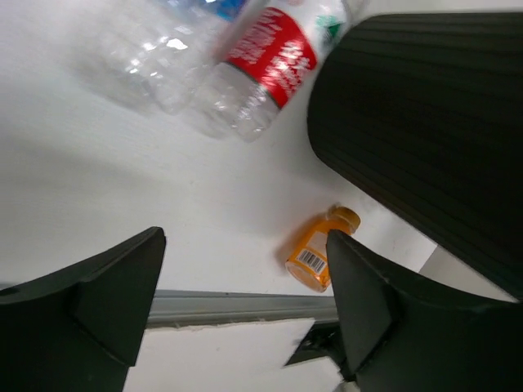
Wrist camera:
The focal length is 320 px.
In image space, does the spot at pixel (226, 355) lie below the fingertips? Yes.
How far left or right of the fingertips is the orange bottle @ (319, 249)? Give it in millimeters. Right 86 mm.
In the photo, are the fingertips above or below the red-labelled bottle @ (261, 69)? Below.
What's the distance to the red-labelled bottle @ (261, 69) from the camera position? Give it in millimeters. 232 mm.
